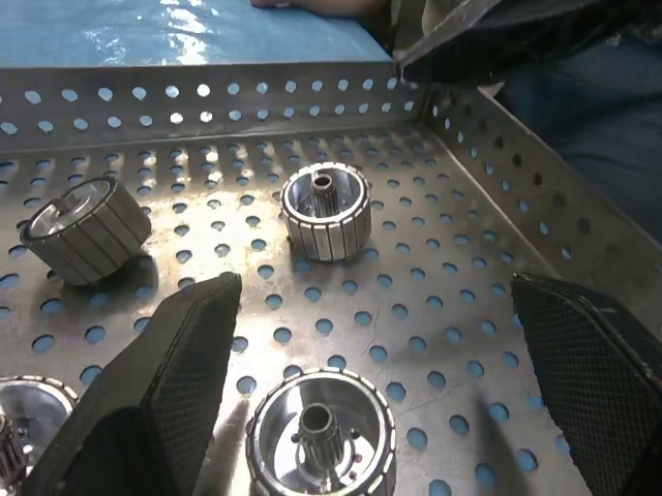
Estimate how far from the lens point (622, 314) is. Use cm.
7 centimeters.
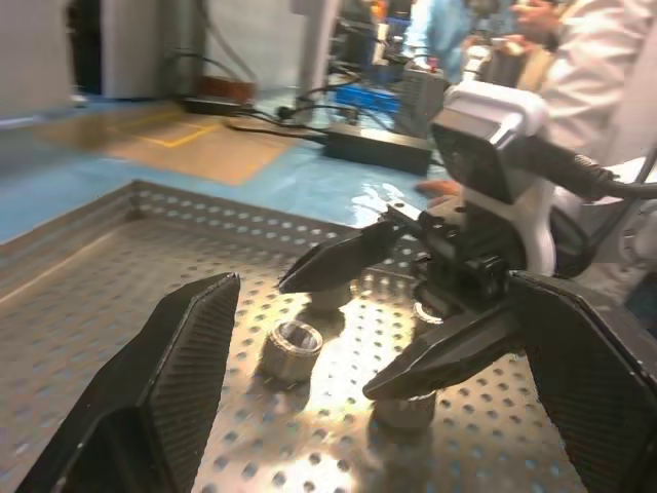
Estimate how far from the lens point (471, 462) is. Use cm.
21 centimeters.
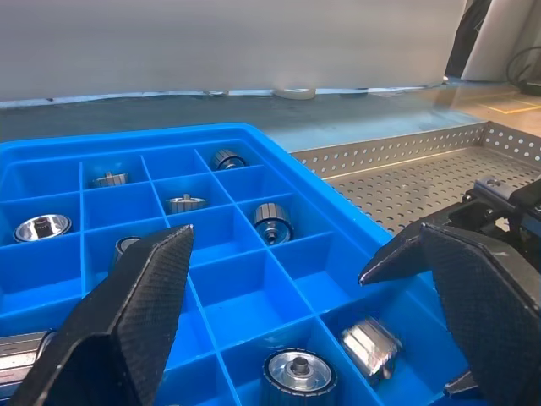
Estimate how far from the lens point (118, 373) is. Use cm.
6 centimeters.
